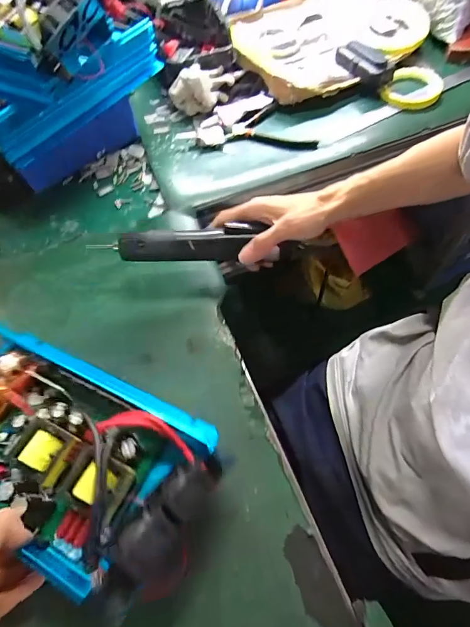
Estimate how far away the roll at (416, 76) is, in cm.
59.6
